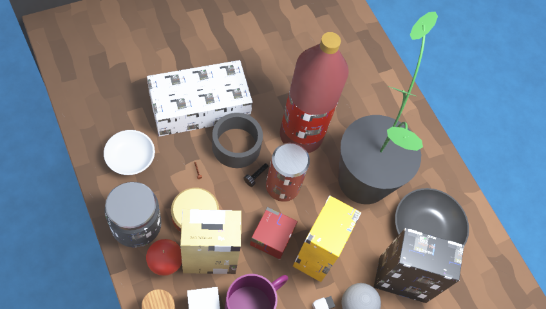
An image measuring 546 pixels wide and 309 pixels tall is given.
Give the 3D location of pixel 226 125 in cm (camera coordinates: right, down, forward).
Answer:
(-9.0, -5.5, 120.2)

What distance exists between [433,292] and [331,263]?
0.190 m

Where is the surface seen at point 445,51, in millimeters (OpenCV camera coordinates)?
(617, -370, 2237)

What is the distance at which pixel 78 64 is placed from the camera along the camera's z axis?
125.3 cm

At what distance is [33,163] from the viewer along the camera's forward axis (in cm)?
189.0

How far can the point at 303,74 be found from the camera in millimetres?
1008

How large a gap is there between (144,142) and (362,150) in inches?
16.09

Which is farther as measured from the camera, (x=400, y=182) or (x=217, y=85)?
(x=217, y=85)

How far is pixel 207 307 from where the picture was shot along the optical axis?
1.028 m

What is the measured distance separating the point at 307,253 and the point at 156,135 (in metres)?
0.387

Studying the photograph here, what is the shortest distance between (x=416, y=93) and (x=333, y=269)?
427mm

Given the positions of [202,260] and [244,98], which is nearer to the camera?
[202,260]

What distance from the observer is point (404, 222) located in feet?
3.836

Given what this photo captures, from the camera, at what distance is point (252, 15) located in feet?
4.429

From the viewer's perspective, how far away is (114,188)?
3.408ft

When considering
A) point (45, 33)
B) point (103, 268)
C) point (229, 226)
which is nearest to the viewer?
point (229, 226)

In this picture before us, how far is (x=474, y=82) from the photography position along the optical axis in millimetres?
2192
